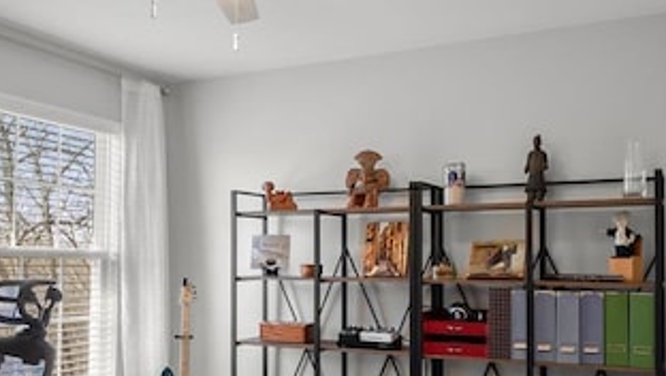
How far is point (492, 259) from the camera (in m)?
3.52
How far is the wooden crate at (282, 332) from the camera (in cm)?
393.6
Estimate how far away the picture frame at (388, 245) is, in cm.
381.6
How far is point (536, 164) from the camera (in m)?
3.38
